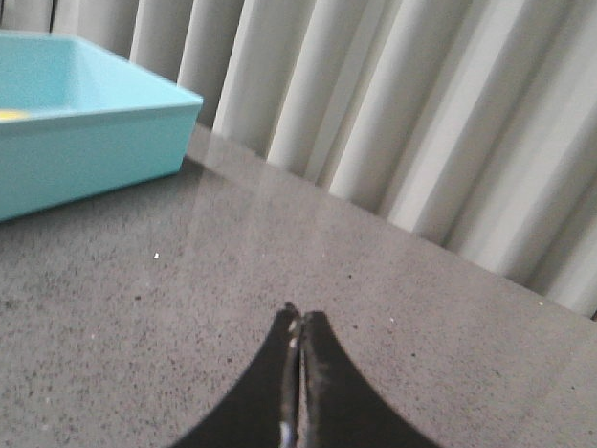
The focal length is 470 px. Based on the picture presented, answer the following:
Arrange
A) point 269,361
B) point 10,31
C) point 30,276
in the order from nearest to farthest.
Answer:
1. point 269,361
2. point 30,276
3. point 10,31

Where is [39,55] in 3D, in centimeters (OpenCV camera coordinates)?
(-35.3, -23.0, 64.4)

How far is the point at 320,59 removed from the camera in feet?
2.25

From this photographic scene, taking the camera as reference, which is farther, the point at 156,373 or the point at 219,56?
the point at 219,56

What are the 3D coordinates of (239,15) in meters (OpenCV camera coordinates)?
(-0.094, -0.333, 0.748)

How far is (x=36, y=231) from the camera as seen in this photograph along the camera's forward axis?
438 millimetres

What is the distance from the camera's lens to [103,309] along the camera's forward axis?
0.38 m

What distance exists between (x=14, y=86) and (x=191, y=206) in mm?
306

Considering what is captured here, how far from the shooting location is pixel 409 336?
0.48m

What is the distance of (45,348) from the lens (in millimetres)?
329

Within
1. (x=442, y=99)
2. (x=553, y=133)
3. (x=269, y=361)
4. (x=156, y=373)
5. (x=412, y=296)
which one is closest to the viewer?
(x=269, y=361)

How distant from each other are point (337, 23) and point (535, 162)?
13.05 inches

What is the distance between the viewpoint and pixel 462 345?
49.4 cm

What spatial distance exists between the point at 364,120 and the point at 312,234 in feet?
0.65

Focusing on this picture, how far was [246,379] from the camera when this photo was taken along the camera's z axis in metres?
0.08

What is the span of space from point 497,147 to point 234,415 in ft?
2.18

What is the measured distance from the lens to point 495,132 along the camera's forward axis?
0.64 metres

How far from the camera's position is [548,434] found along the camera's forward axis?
16.21 inches

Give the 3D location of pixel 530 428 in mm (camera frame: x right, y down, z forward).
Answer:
(202, 177, 412)

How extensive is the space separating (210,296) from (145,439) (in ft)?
0.51

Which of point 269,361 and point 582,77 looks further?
point 582,77

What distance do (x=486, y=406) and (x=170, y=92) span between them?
1.686ft

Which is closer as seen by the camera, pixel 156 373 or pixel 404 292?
pixel 156 373
